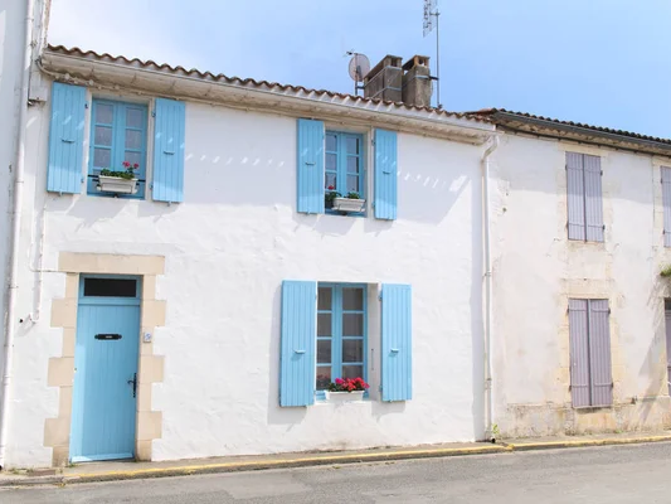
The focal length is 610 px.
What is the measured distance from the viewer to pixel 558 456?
8.71 m

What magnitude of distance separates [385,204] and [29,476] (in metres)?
5.54

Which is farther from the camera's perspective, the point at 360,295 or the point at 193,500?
the point at 360,295

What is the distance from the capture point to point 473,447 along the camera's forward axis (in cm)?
867

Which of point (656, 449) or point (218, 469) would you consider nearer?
point (218, 469)

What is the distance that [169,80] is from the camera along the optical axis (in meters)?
7.35

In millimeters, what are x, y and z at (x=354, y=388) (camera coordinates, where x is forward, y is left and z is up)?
(8321, -257, -1868)

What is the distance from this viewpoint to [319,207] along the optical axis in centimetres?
833

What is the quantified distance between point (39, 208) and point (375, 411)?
197 inches

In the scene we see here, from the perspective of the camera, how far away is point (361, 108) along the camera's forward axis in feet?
27.7

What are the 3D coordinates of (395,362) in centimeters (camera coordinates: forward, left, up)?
(855, -85, -155)

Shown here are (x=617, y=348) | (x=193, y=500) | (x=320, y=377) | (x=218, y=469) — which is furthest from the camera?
(x=617, y=348)

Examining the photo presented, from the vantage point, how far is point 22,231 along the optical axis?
22.3ft

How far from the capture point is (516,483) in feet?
23.3

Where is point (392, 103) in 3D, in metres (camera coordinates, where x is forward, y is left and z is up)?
(8.60, -0.80, 2.09)

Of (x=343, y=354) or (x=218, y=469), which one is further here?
(x=343, y=354)

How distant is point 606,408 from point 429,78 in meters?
6.23

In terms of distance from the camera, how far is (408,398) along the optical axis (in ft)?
28.3

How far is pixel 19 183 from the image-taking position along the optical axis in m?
6.77

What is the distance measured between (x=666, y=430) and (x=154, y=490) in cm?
889

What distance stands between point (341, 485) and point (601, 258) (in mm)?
6444

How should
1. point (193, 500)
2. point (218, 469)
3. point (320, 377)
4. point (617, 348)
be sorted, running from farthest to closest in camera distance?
point (617, 348) → point (320, 377) → point (218, 469) → point (193, 500)

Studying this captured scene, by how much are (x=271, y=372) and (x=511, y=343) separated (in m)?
3.97
